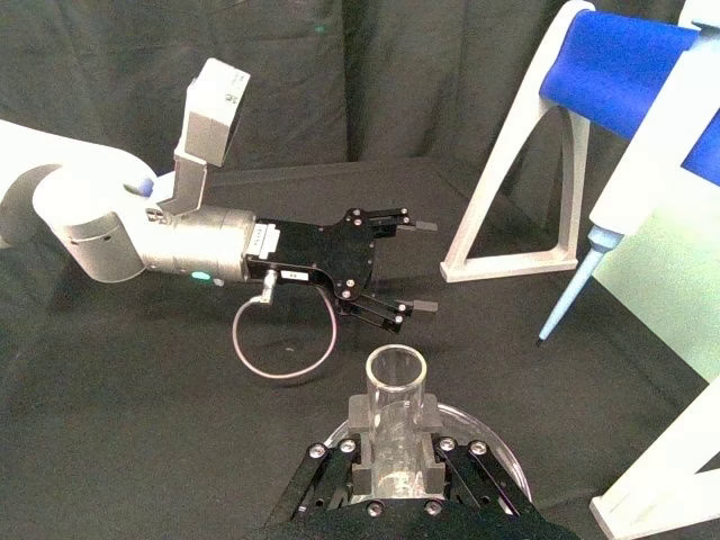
Depth to the point at x=699, y=37, please. Answer in a sentence.
Answer:
It's roughly 23 cm from the lens.
Which has more distance from the camera: the point at x=537, y=99 or the point at x=92, y=281? Answer in a sentence.
Answer:
The point at x=92, y=281 lies farther out.
From the camera, how far is the point at x=200, y=224? Tell me briefly.
Answer:
33 cm, roughly.
Please estimate how far the point at x=537, y=99 lies from the point at x=92, y=281. Tell me briefly.
Answer:
About 49 cm apart.
Work out how far the point at x=453, y=291 is from the camera's viewpoint. Answer in a sentence.
Answer:
The point at x=453, y=291 sits about 49 cm away.
Find the distance between the point at x=644, y=399 and the camera. Answer in a sentence.
Answer:
The point at x=644, y=399 sits about 37 cm away.
